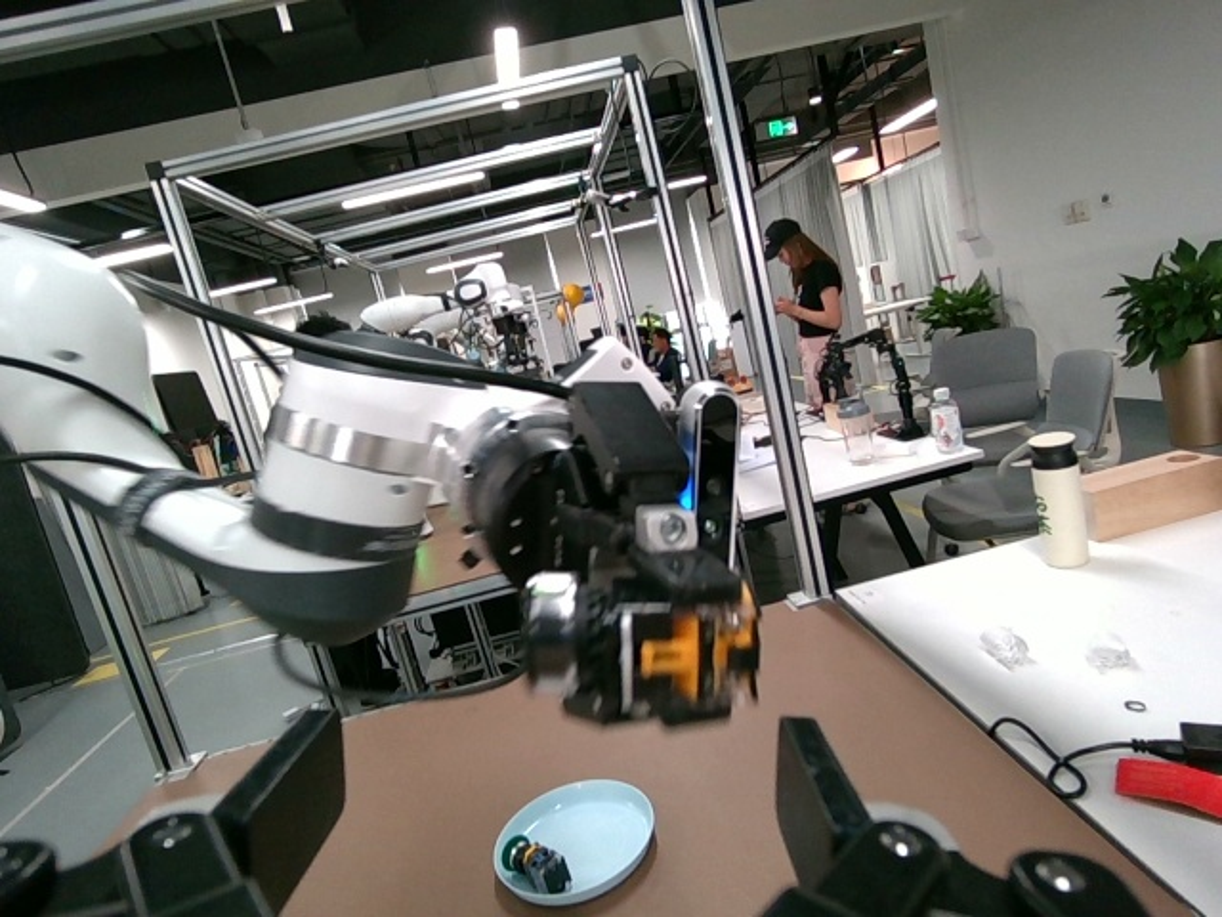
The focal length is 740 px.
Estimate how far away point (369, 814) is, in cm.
100.0
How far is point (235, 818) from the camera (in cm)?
11.3
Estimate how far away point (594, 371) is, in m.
0.385
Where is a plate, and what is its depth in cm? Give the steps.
Position in the image: (596, 822)
Edge pixels: (501, 880), (650, 805)
Size in the image = sqrt((650 - 501)^2 + (880 - 805)^2) = 167 px
Real size ≈ 18.3 cm
Distance from the camera = focal length * real size / size in the image = 740 * 18.3 / 167 = 81.1 cm
